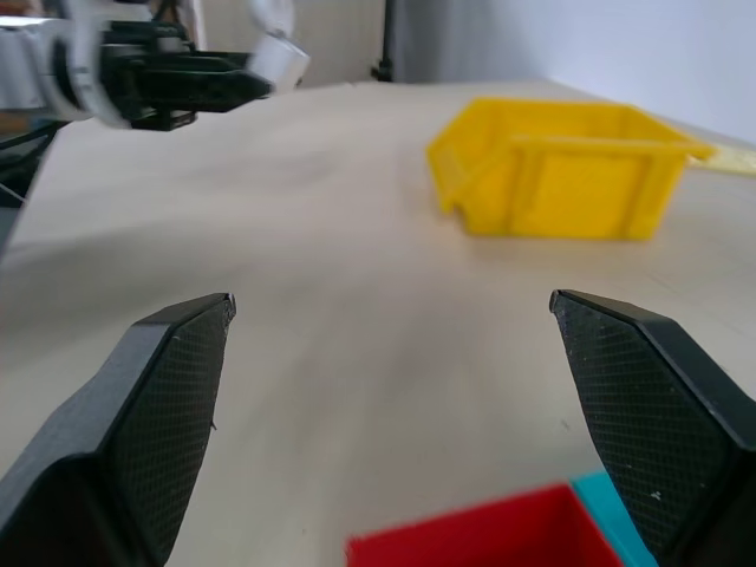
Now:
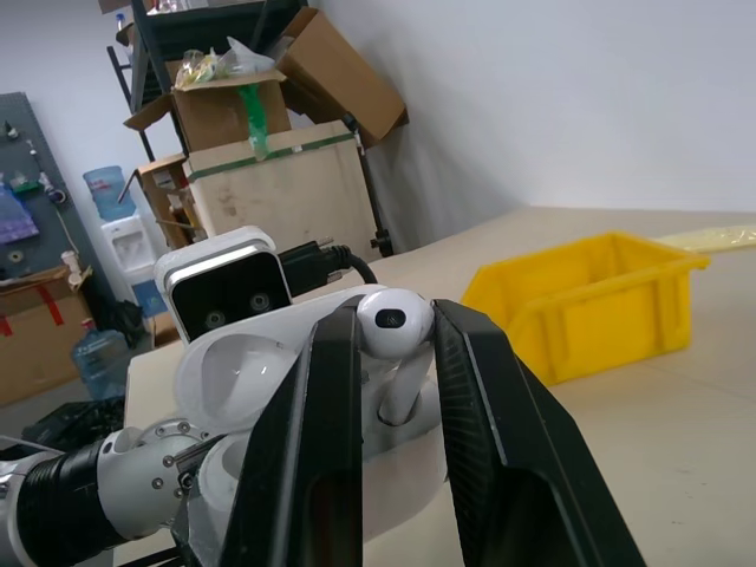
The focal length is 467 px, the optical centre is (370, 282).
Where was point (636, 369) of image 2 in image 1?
[590, 245]
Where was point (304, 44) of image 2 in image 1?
out of view
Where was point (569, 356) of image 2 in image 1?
[532, 210]
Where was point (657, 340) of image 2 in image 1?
[623, 223]
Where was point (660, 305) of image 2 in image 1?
[644, 185]
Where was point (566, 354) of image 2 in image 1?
[529, 207]
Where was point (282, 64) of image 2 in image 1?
out of view
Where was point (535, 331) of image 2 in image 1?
[508, 170]
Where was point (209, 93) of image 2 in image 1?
out of view
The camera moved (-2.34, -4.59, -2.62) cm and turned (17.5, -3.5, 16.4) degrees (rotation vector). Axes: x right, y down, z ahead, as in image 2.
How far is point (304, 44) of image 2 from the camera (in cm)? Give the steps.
Same point in image 1: out of view, so can't triangulate
Depth by eye ≈ 103.5 cm
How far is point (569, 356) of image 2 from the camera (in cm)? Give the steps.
Same point in image 1: (532, 210)
Lens distortion: small
With the camera's turn undone = (532, 210) rotated by (-17.5, 3.5, -16.4) degrees = (555, 304)
Shift in y = 304 - 356 = -52 px
Pixels from centre = 304 - 282 = 22 px
Depth = (focal length × move down - pixels from centre × move ahead) / shift = (467 × (-4.59) - 22 × (-2.62)) / (-52) = (-2143.53 - (-57.64)) / (-52) = -2085.89 / (-52) = 40.1 cm
